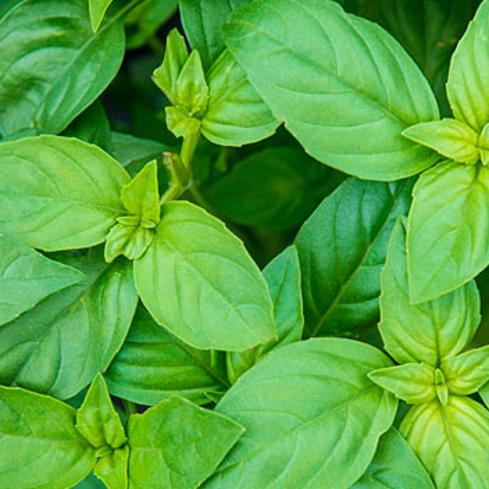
Input: Range to the small leaf @ 456,227, in m?
Output: about 0.334 meters
Input: the depth at the surface at 175,364, in m?
Output: about 0.359 meters
Input: What's the z-distance of the green leaf @ 335,85 from the camera, in m?
Output: about 0.337 meters
Input: The surface at 79,441 from the surface at 95,281, distance, in m?
Output: about 0.044 meters
Input: How far away from the viewer does the surface at 411,149 sit, in m?
Output: about 0.347 meters
Input: please estimate depth for the surface at 79,441
Use m.
Output: about 0.357 meters
Input: Looking at this photo, what's the depth of the surface at 95,281, in m?
Output: about 0.363 meters
